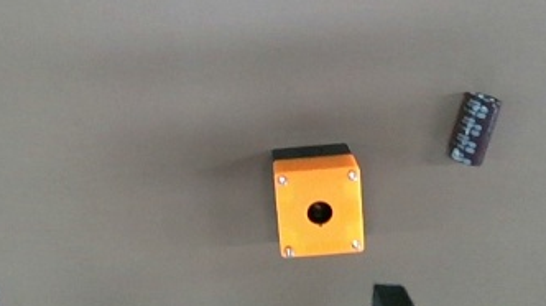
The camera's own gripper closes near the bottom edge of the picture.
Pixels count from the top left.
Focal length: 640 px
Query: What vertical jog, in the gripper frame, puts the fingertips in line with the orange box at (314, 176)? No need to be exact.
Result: Down: 3 inches
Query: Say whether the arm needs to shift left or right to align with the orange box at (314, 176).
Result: Right
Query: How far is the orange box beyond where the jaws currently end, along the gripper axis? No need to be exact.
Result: 14 inches
